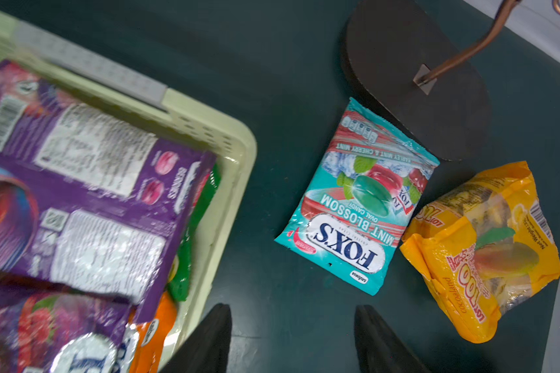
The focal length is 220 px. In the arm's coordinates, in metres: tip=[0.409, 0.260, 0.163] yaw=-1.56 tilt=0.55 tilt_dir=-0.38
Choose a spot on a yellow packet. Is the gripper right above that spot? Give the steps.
Yellow packet: at (481, 252)
Where the gripper would land: (260, 246)
Gap right in the image ≈ 0.237 m
Gap up in the image ≈ -0.005 m
Image right, in the arm's axes = (cos(yaw), sin(yaw)) = (cos(-1.56), sin(-1.56)) = (0.011, -1.000)
Image up, in the arm's axes = (-sin(yaw), cos(yaw)) = (1.000, 0.011)
Move = gap right × image right + gap up × image up = 0.237 × (0.011, -1.000) + (-0.005) × (1.000, 0.011) = (-0.002, -0.237) m
New position = tip + move = (0.409, 0.260) + (-0.002, -0.237) = (0.407, 0.023) m
Length of the move = √((-0.002)² + (-0.237)²) = 0.237 m
Lined up (within 0.02 m)? 0.237 ≥ 0.02, so no
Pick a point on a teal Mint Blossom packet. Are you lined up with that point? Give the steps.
Teal Mint Blossom packet: at (352, 218)
Where the gripper would land: (260, 246)
Gap right in the image ≈ 0.098 m
Gap up in the image ≈ 0.029 m
Image right, in the arm's axes = (cos(yaw), sin(yaw)) = (cos(-1.56), sin(-1.56)) = (0.011, -1.000)
Image up, in the arm's axes = (-sin(yaw), cos(yaw)) = (1.000, 0.011)
Move = gap right × image right + gap up × image up = 0.098 × (0.011, -1.000) + 0.029 × (1.000, 0.011) = (0.030, -0.098) m
New position = tip + move = (0.409, 0.260) + (0.030, -0.098) = (0.439, 0.162) m
Length of the move = √(0.030² + (-0.098)²) = 0.102 m
Lined up (within 0.02 m)? 0.102 ≥ 0.02, so no
